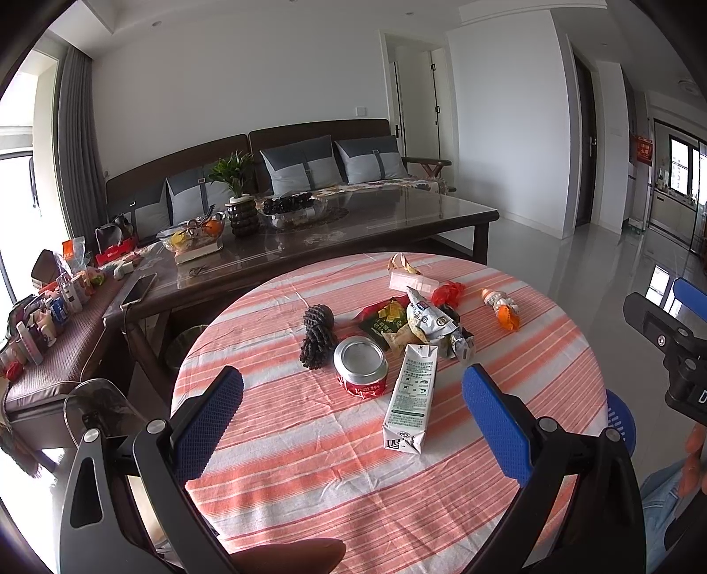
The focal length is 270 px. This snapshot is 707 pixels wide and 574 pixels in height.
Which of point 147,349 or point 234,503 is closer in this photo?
point 234,503

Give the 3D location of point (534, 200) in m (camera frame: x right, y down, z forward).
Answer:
(1.766, -0.929, 2.094)

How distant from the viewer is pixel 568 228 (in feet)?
6.340

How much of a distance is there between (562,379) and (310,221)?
2.650 ft

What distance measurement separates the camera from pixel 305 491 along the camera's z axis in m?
0.208

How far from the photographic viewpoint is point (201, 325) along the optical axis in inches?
33.08

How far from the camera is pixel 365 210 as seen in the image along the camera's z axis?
0.973m

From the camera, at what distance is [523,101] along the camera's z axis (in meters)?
1.670

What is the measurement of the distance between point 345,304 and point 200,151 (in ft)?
6.684

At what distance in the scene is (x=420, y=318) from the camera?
35.7cm

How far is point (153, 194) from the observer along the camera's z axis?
1539 mm

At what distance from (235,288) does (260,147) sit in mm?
1772

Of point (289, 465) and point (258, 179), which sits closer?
point (289, 465)

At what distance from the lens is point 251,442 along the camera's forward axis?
0.260 metres

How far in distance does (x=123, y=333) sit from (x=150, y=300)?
0.507ft

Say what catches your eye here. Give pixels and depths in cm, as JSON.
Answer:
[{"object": "tin can", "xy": [360, 364], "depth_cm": 29.7}, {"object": "worktop", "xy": [309, 477], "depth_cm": 22.2}, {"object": "milk carton", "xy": [409, 398], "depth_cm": 24.5}]

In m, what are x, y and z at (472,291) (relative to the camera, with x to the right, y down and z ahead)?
(0.231, -0.008, 0.491)

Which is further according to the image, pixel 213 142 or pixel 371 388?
pixel 213 142
